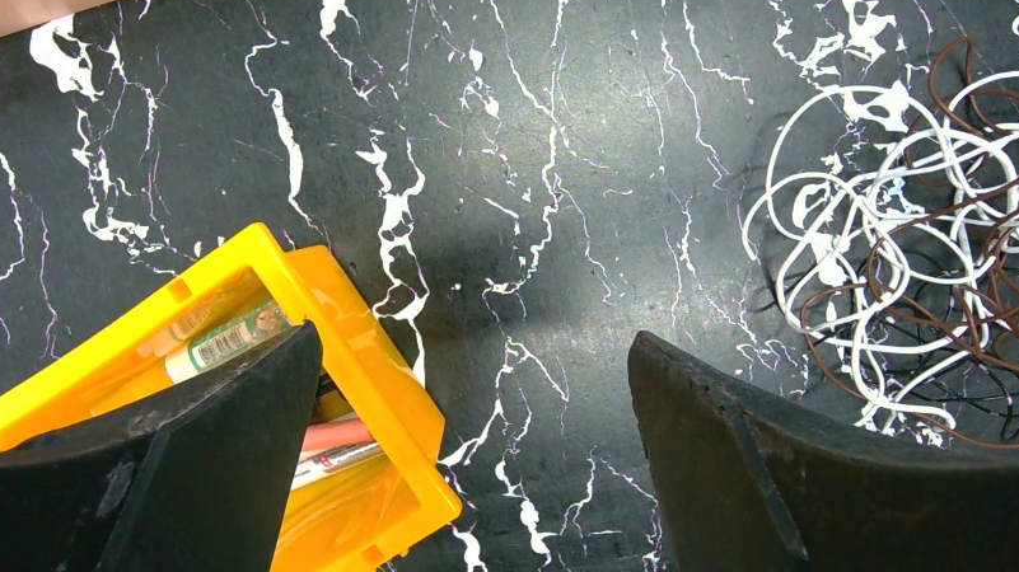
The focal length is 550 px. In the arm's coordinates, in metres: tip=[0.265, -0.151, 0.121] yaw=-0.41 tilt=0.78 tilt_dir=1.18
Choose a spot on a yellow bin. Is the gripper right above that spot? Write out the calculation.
Yellow bin: pixel (367, 511)
Spot straight below the gripper: (477, 288)
Gap right in the picture ≈ -0.040 m
Gap up in the picture ≈ -0.078 m
Picture right, in the arm's axes = (cos(yaw), sin(yaw)) = (cos(-0.41), sin(-0.41)) = (0.917, -0.399)
Picture up, in the arm's axes = (-sin(yaw), cos(yaw)) = (0.399, 0.917)
Move = gap right × picture right + gap up × picture up = -0.040 × (0.917, -0.399) + (-0.078) × (0.399, 0.917) = (-0.068, -0.056) m
Target = tip + move = (0.265, -0.151) + (-0.068, -0.056) = (0.197, -0.207) m
Length of the move = √((-0.068)² + (-0.056)²) = 0.088 m
Lined up (within 0.02 m)? 0.088 ≥ 0.02, so no
